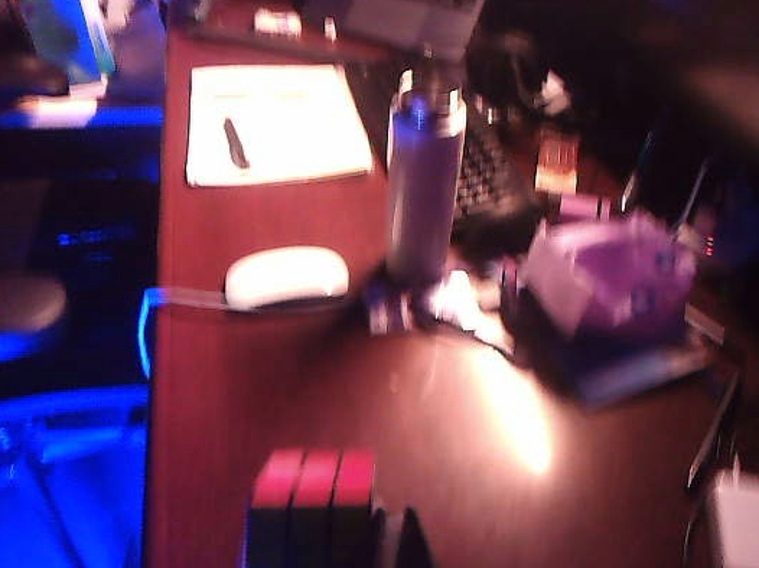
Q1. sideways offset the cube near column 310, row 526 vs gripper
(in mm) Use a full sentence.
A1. The side offset from the fingertips to the cube near column 310, row 526 works out to 62 mm left.

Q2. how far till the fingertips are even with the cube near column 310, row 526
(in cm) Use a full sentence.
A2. The forward offset of the cube near column 310, row 526 from the gripper's fingertips along the approach axis is 13.6 cm.

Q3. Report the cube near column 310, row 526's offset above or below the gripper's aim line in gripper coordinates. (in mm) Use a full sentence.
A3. The up/down move of the end effector in its own frame that lines it up with the cube near column 310, row 526 is 184 mm down.

